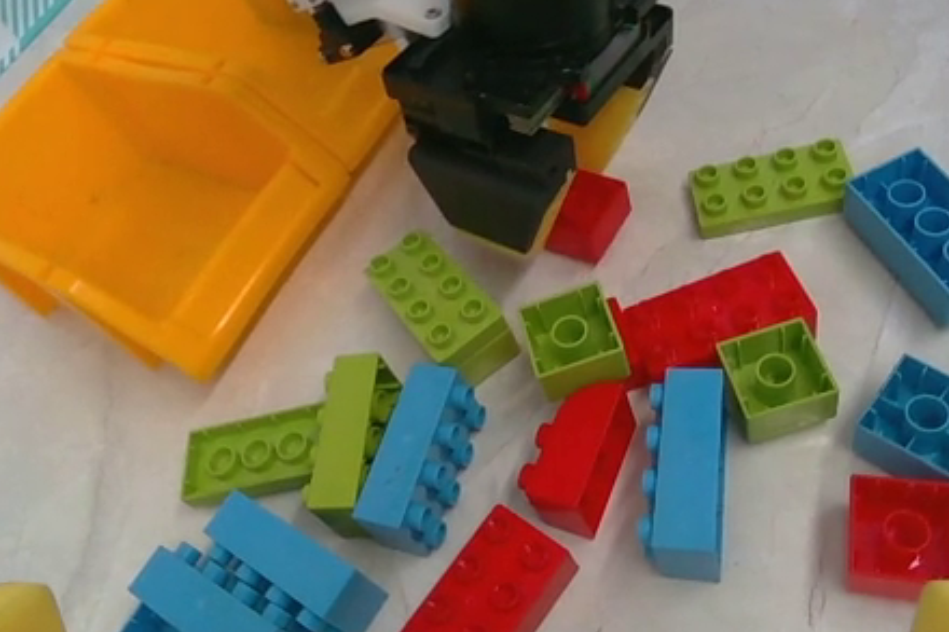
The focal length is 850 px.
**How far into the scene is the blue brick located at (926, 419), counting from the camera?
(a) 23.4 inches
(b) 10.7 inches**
b

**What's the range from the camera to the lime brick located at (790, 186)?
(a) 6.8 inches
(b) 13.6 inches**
b

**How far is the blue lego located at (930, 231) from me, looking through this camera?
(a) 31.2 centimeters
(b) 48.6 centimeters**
a

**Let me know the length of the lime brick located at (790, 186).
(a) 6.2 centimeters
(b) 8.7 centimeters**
a

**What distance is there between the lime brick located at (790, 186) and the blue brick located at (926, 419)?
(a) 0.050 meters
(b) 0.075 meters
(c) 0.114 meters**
c

